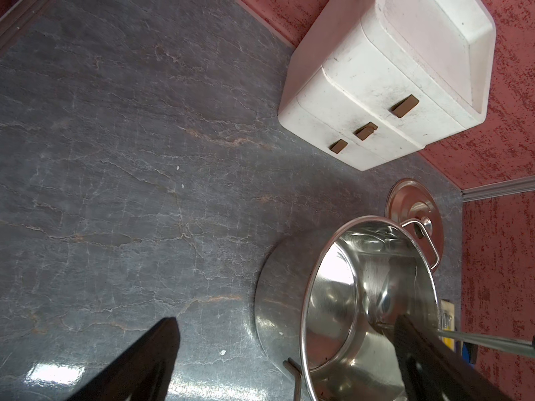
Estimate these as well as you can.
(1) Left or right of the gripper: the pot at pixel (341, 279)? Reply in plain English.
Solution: To bring the tool in line with the pot at pixel (341, 279), nudge it right.
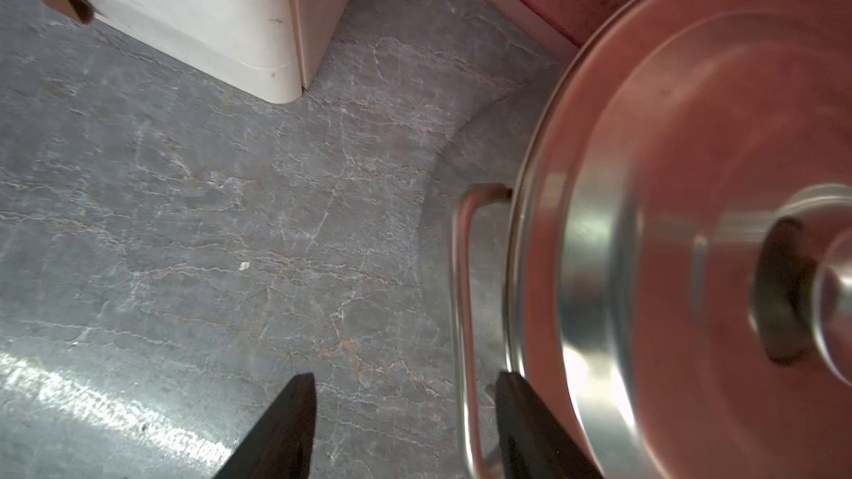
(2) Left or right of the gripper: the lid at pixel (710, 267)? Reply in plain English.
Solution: To bring the tool in line with the lid at pixel (710, 267), nudge it right.
